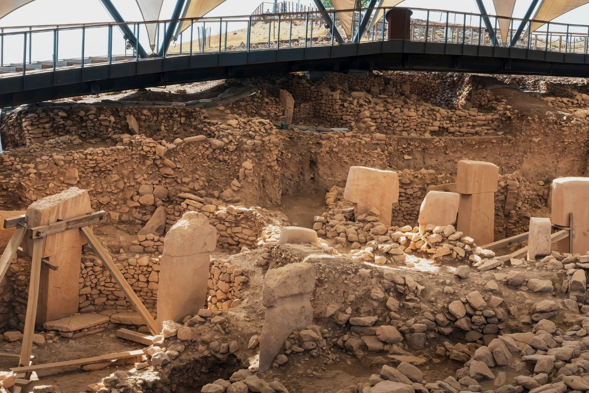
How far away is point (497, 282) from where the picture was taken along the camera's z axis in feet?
26.8

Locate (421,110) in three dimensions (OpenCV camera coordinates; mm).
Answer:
(3153, -2123, 18212)

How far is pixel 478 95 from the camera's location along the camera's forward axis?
19948 millimetres

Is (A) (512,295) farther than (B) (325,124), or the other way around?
(B) (325,124)

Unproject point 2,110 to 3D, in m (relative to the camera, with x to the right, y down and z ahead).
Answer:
(-6.13, -1.81, 16.15)

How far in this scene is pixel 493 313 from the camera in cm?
751

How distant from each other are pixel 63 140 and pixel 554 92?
1357 cm

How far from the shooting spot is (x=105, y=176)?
13.2 metres

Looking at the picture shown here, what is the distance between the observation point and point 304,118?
18996 mm

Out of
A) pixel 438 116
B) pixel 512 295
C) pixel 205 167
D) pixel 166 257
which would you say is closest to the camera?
pixel 512 295

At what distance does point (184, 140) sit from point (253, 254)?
161 inches

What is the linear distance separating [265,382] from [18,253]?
19.9ft

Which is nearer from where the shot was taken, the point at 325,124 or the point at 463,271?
the point at 463,271

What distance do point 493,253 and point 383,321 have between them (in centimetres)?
269

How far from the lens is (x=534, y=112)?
18.3m

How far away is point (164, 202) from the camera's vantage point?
1351cm

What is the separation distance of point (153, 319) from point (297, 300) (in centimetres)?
446

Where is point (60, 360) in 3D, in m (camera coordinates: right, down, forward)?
(-3.08, 2.16, 10.12)

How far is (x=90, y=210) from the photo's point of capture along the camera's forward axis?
1099 cm

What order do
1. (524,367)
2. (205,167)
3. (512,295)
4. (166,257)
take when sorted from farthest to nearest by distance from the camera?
1. (205,167)
2. (166,257)
3. (512,295)
4. (524,367)

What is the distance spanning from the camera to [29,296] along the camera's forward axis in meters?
9.75

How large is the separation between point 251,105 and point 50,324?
8023mm
